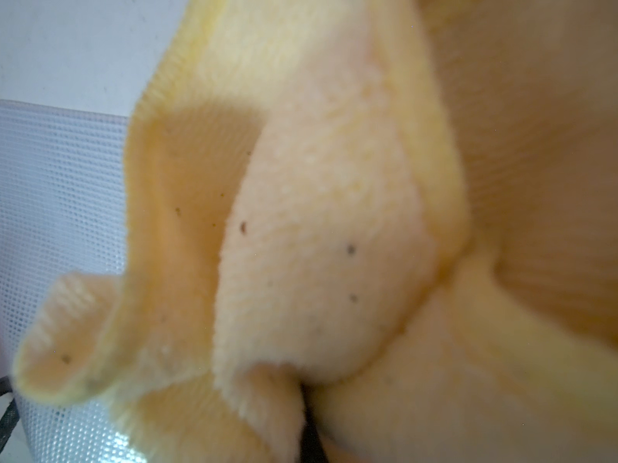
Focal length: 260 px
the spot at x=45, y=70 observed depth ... 101mm
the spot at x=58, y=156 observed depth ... 110mm
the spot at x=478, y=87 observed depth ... 70mm
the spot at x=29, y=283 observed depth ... 141mm
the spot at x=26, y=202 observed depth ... 124mm
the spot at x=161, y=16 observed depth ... 78mm
